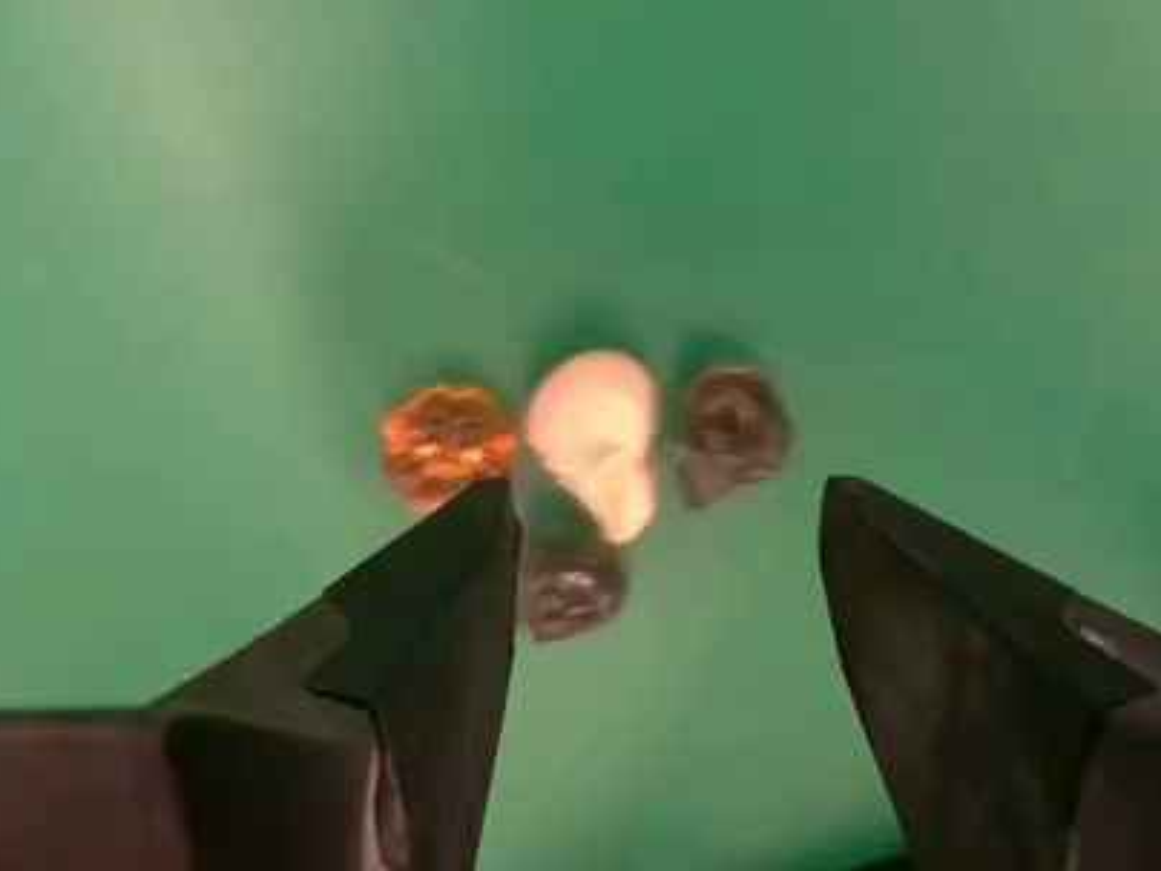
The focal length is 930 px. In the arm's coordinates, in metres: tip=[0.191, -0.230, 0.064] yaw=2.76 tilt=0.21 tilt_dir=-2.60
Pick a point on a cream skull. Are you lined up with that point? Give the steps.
Cream skull: pixel (596, 438)
Spot straight below the gripper: (644, 484)
Gap right in the picture: about -0.007 m
Gap up in the picture: about 0.006 m
Picture right, in the arm's axes = (cos(yaw), sin(yaw)) = (cos(2.76), sin(2.76)) = (-0.928, 0.372)
Picture up, in the arm's axes = (-sin(yaw), cos(yaw)) = (-0.372, -0.928)
Move = gap right * picture right + gap up * picture up = -0.007 * (-0.928, 0.372) + 0.006 * (-0.372, -0.928) = (0.004, -0.008) m
Target = tip + move = (0.191, -0.230) + (0.004, -0.008) = (0.195, -0.238) m
Distance to move = sqrt(0.004^2 + (-0.008)^2) = 0.009 m
Lined up (within 0.02 m)? 0.009 < 0.02, so yes
